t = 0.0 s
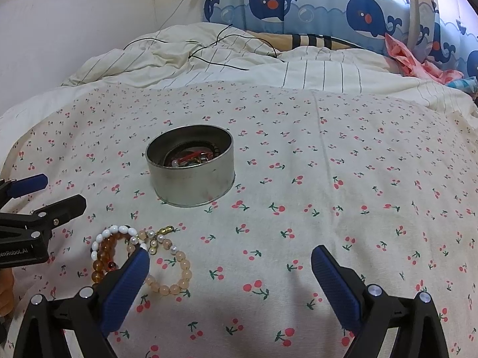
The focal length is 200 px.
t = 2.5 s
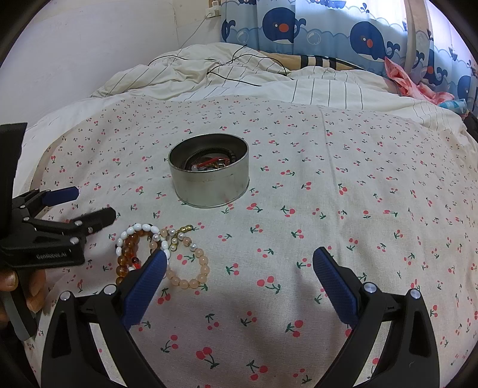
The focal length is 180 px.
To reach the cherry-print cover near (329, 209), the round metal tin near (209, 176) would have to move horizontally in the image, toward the right.
